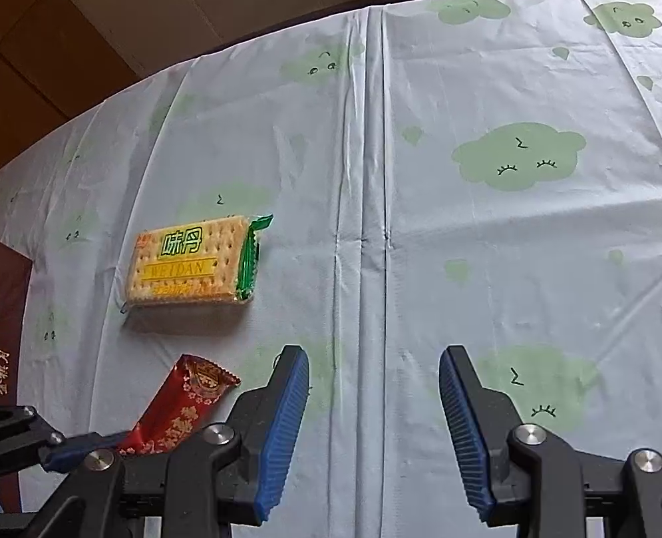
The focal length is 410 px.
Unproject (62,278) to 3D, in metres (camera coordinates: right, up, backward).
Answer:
(-0.238, -0.012, -0.307)

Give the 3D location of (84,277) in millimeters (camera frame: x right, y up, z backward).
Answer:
(-204, -9, -293)

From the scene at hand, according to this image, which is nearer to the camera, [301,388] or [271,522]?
[301,388]

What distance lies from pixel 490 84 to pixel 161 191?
0.243 m

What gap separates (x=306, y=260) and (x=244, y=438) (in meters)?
0.141

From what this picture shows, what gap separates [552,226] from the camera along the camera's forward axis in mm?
173

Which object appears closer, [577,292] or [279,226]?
[577,292]

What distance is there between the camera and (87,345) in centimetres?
26.1

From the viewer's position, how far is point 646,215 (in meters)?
0.153

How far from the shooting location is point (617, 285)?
0.492 ft

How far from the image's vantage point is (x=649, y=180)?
0.517ft

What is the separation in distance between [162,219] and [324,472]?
0.202 m

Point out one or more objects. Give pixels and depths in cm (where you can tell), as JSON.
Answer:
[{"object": "dark red gift box", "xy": [0, 314]}, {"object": "table", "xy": [515, 248], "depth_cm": 17.6}]

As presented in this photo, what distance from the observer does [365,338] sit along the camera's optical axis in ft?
0.616

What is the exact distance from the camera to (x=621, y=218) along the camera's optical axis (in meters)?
0.159

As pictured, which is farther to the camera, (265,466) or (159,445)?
(159,445)

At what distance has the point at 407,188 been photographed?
8.28 inches

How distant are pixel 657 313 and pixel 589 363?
4.1cm
